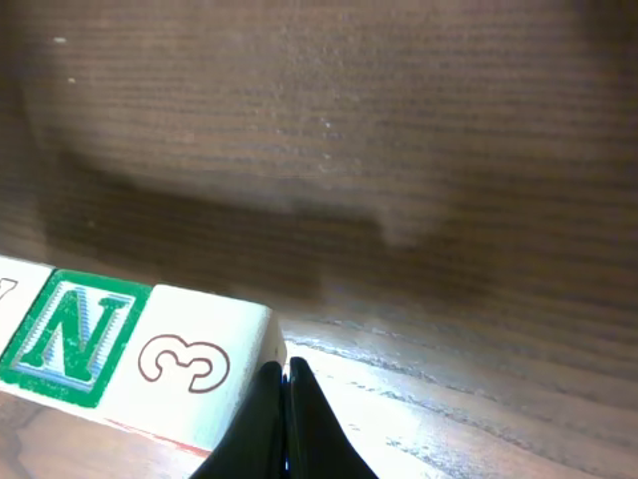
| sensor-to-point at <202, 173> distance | 15.0 cm |
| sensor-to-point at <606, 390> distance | 12.6 cm |
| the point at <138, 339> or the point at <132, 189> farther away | the point at <132, 189> |
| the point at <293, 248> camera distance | 14.3 cm |
